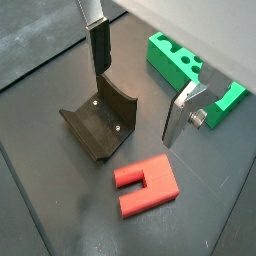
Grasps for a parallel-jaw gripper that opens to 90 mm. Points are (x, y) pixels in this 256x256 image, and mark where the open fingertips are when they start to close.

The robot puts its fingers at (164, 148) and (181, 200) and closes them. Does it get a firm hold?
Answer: No

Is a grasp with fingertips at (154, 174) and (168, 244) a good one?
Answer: No

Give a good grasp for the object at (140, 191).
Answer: [[137, 159], [152, 217]]

